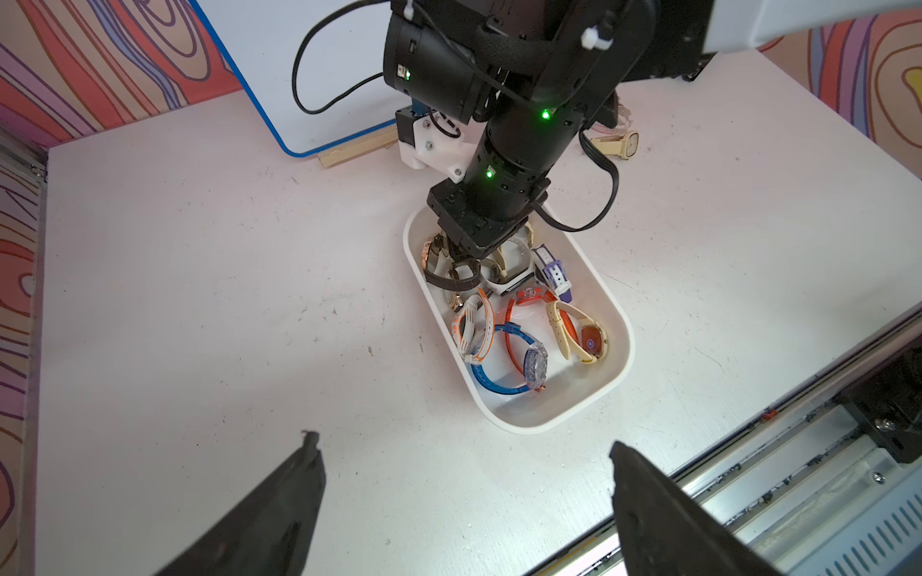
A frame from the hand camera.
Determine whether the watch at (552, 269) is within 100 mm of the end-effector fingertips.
no
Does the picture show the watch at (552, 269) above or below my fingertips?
above
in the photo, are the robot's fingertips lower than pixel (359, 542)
no
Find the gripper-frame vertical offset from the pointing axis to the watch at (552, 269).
49 mm down
